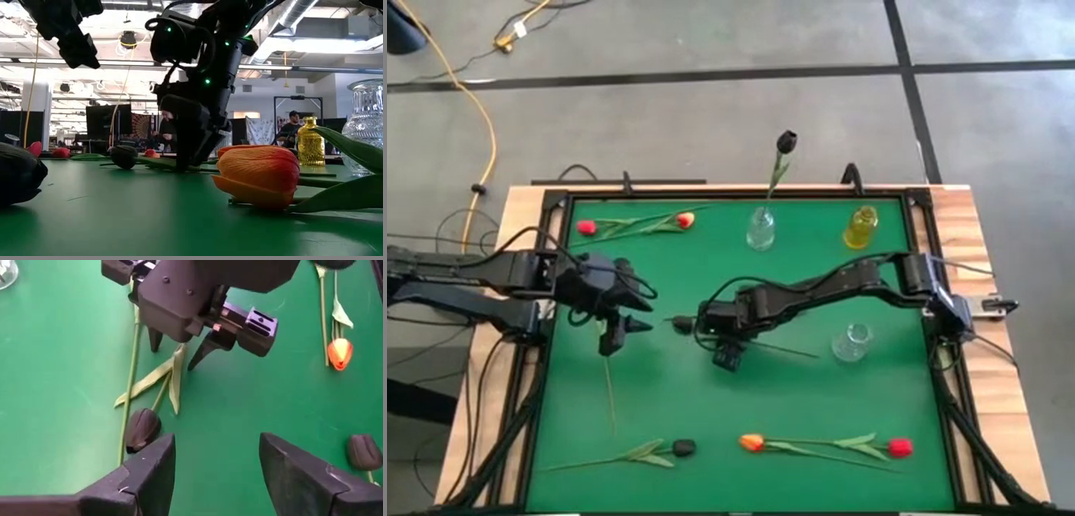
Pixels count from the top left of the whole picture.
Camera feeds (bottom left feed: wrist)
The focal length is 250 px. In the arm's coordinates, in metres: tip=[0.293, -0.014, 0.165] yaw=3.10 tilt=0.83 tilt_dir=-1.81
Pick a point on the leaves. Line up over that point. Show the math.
Leaves: at (175, 382)
Going straight down, the gripper lands at: (171, 492)
Gap right in the picture ≈ -0.003 m
Gap up in the picture ≈ 0.124 m
Picture right, in the arm's axes = (cos(yaw), sin(yaw)) = (cos(3.10), sin(3.10)) = (-0.999, 0.042)
Picture up, in the arm's axes = (-sin(yaw), cos(yaw)) = (-0.042, -0.999)
Move = gap right × picture right + gap up × picture up = -0.003 × (-0.999, 0.042) + 0.124 × (-0.042, -0.999) = (-0.002, -0.124) m
Goal = tip + move = (0.293, -0.014) + (-0.002, -0.124) = (0.291, -0.138) m
Length of the move = √((-0.002)² + (-0.124)²) = 0.124 m
Lined up already (within 0.02 m)? 0.124 ≥ 0.02, so no
